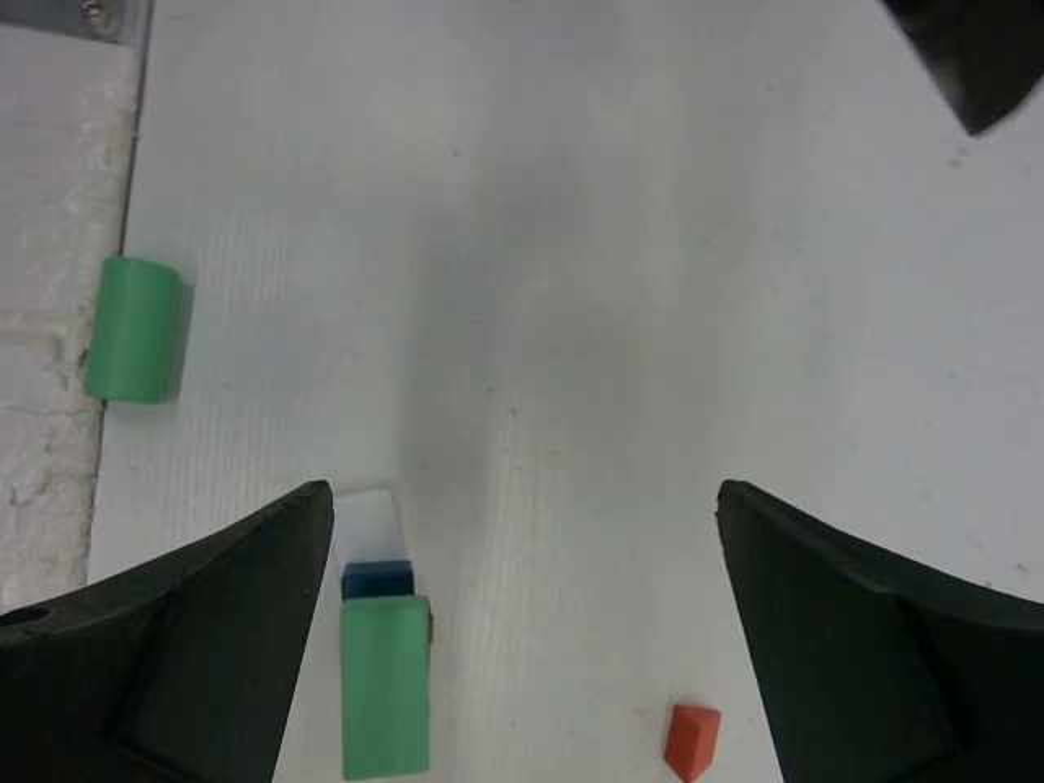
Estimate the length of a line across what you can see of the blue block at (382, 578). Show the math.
Actual span ~ 2.9 cm
Endpoints: (342, 581), (414, 576)
Apparent span = sqrt((414 - 342)**2 + (581 - 576)**2) = 72 px
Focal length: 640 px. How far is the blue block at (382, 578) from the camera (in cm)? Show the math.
Depth = focal length * actual span / apparent span = 640 * 2.9 / 72 = 25.8 cm
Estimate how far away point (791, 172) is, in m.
0.367
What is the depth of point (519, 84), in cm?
33.4
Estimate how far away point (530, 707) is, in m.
0.313
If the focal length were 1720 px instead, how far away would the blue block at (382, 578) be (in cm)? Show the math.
Depth = focal length * actual span / apparent span = 1720 * 2.9 / 72 = 69.3 cm
